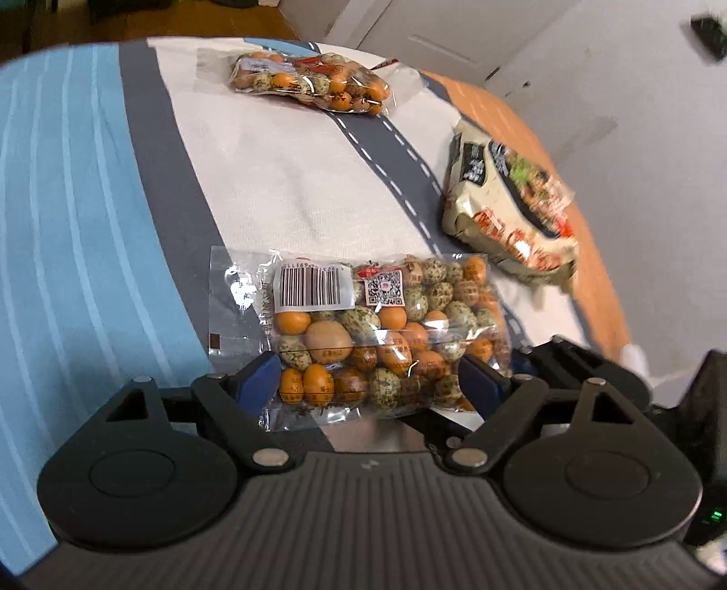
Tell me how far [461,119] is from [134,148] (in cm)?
34.4

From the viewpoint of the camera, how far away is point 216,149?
0.186 m

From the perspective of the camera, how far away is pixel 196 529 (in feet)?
0.126

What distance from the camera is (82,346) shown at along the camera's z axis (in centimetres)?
11.0

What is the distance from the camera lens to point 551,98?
1320 mm

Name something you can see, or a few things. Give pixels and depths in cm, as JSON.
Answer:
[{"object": "bed cover", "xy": [273, 182], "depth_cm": 19.7}, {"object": "cream noodle packet", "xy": [509, 200], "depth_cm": 25.8}, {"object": "QR code label", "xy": [385, 287], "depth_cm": 17.1}, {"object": "white barcode sticker", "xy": [311, 286], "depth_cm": 16.0}]

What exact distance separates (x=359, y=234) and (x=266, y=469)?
16.8 centimetres

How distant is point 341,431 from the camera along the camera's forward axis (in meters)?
0.160

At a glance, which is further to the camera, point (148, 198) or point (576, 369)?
point (576, 369)

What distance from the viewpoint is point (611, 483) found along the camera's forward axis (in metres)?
0.042

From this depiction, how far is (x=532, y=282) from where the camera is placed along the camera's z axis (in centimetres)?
27.3

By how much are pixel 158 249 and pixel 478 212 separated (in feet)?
0.701

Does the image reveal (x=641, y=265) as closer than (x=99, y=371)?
No

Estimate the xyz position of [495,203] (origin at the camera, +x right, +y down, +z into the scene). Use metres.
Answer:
(0.101, -0.061, 0.250)

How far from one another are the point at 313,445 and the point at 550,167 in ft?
1.804

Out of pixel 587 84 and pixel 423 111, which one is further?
pixel 587 84

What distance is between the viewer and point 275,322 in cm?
16.0

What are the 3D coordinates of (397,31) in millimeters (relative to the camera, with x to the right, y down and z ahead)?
(114, -943, 1028)
